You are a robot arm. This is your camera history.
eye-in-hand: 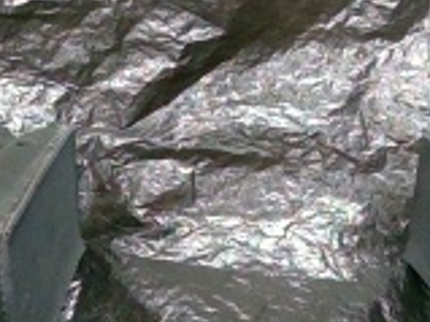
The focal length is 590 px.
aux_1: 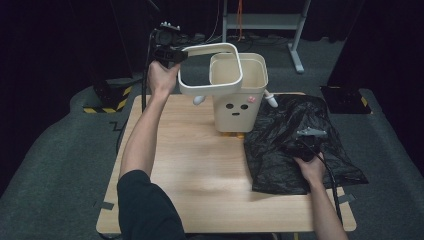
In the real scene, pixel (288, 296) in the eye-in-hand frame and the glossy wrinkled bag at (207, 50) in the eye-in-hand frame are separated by 4.8 centimetres, point to point.
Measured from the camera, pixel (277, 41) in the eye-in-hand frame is 11.3 centimetres away.
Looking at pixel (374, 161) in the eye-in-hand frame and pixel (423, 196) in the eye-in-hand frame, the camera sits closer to pixel (423, 196) in the eye-in-hand frame.
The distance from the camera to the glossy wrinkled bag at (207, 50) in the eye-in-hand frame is 11.2 centimetres.
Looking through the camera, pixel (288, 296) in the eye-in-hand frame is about 10.4 centimetres away.
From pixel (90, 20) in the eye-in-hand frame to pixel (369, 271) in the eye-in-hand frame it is 6.9 centimetres.
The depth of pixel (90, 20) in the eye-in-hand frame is 11.0 centimetres.
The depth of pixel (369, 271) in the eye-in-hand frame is 10.5 centimetres.
